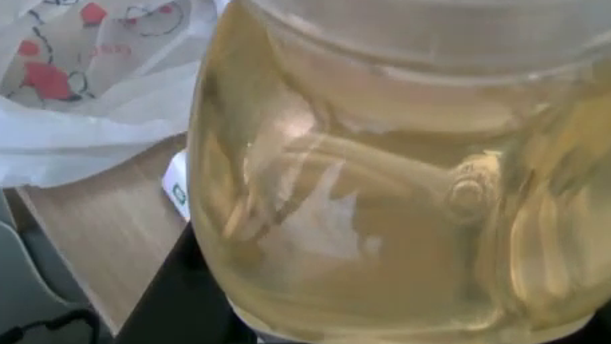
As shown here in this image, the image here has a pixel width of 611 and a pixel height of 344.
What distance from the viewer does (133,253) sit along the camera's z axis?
39.6cm

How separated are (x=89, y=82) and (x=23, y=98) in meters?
0.057

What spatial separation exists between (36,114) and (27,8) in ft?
0.416

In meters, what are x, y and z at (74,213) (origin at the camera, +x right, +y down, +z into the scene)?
(-0.195, 0.035, 0.397)

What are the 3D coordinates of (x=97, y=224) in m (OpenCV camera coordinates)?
(-0.177, 0.045, 0.398)

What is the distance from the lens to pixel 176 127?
1.333 ft

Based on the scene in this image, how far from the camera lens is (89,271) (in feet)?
1.254

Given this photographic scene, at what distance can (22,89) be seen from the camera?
425 mm

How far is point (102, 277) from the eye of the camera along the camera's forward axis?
38.2cm

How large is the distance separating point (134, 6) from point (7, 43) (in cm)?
13.1

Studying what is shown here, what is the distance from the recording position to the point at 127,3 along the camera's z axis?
493mm

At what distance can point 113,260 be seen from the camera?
38.9 centimetres

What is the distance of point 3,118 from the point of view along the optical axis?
13.66 inches

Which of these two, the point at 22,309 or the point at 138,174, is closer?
the point at 138,174

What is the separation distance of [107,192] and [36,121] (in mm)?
85

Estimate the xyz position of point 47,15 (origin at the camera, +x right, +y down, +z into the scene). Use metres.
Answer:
(-0.246, -0.152, 0.442)

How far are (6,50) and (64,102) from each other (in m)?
0.065

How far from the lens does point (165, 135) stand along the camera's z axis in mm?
407

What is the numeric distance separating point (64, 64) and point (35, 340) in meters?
0.758
